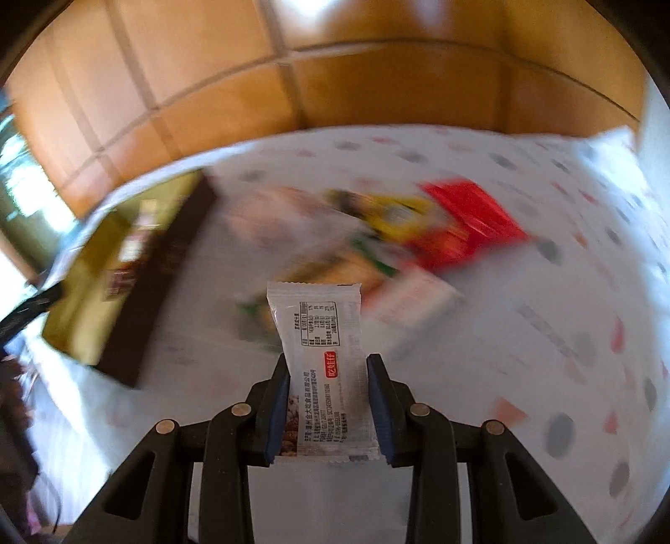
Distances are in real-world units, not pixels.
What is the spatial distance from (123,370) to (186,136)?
583mm

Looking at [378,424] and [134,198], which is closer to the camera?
[378,424]

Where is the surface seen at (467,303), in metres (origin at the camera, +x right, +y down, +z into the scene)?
(0.101, 0.008, 0.168)

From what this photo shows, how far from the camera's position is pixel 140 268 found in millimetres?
186

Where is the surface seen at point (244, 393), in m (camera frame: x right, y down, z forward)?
(-0.058, 0.070, 0.160)

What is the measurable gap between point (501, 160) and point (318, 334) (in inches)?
13.88

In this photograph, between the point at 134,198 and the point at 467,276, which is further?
the point at 134,198

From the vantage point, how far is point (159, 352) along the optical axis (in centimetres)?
19.1

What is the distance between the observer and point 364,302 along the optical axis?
0.168 m

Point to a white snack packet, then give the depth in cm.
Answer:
(325, 352), 11.7 cm

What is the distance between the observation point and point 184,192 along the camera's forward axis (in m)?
0.242

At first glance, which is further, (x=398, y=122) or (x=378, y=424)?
(x=398, y=122)

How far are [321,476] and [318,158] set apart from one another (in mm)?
359

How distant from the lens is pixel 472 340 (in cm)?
15.2

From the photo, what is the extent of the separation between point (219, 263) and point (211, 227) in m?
0.070

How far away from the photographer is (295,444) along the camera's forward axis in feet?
0.308

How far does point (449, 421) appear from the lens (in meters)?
0.069

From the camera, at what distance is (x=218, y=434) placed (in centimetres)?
6.3
